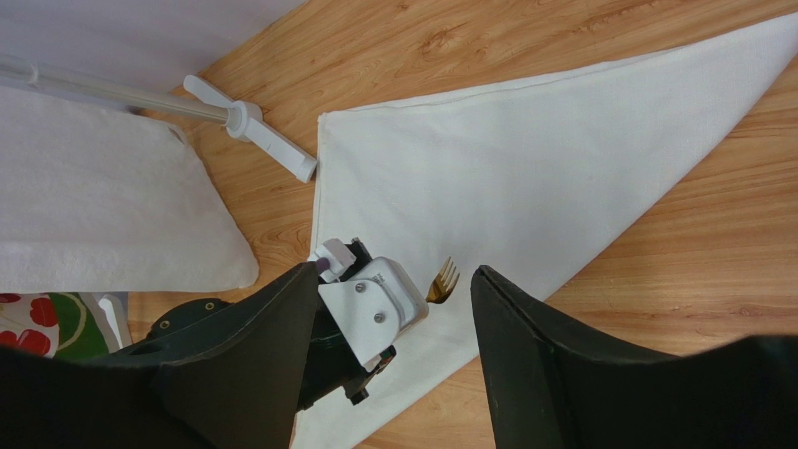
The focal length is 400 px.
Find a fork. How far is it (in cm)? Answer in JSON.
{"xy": [444, 281], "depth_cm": 39.4}
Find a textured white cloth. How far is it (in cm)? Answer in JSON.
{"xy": [500, 175], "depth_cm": 38.2}
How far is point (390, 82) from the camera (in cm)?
47.0
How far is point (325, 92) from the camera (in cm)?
53.0
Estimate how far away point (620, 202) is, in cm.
32.2
